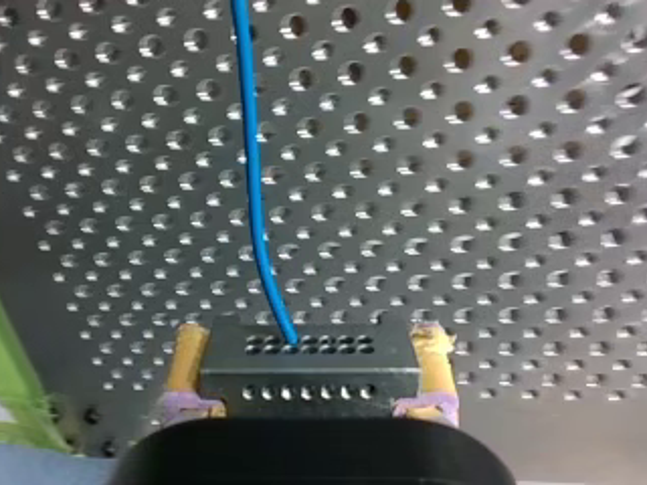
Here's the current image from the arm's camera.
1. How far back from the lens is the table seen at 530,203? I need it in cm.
25.5
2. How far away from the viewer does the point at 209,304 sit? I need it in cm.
31.8
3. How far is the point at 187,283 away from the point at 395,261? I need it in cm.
10.9
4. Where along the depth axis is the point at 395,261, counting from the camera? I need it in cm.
28.6
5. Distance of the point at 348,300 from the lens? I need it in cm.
29.7
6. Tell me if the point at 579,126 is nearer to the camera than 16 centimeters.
no
